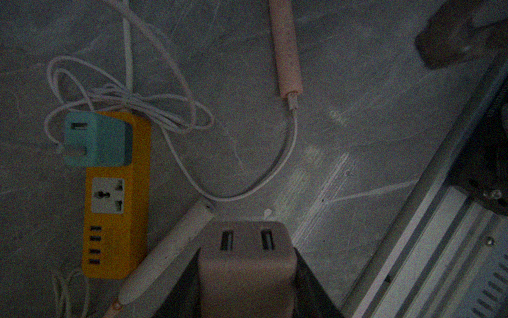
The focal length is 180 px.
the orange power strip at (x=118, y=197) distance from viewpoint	181 millimetres.
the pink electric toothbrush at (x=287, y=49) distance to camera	188 millimetres.
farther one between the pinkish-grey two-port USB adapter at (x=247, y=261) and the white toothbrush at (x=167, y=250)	The white toothbrush.
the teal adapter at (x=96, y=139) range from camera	136 millimetres.
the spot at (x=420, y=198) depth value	200 millimetres.
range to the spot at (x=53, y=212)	213 millimetres.
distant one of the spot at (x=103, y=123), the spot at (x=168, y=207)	The spot at (x=168, y=207).
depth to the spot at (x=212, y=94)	211 millimetres.
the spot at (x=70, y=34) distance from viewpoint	219 millimetres.
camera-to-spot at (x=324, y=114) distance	206 millimetres.
